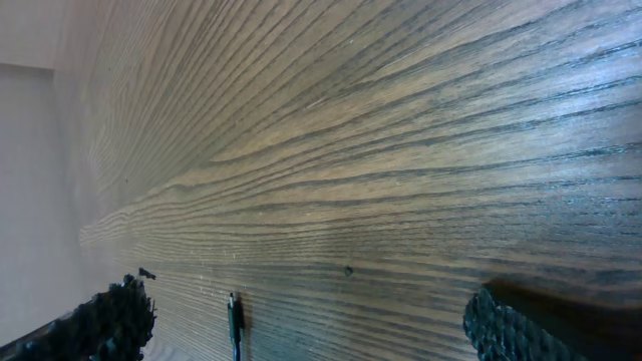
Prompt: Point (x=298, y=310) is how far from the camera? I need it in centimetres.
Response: approx. 17.2 cm

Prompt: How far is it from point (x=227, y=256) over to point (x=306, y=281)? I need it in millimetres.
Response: approx. 82 mm

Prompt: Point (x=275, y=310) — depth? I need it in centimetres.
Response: approx. 18.8 cm

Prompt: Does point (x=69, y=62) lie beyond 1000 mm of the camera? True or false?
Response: false

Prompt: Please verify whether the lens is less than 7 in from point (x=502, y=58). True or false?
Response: true

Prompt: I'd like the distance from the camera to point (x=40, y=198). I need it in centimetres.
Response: approx. 75.5 cm

